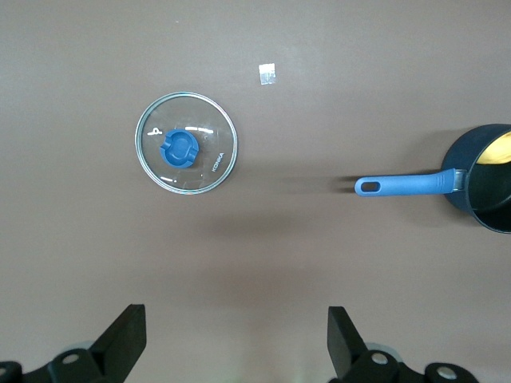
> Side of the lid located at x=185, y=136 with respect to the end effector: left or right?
Left.
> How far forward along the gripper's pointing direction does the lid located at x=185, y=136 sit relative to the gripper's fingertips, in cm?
32.7 centimetres.
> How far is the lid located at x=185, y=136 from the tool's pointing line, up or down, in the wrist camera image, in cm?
Up: 12.5 centimetres.
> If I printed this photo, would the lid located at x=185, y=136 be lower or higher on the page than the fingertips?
Higher.
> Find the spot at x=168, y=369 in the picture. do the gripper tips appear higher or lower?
Higher.
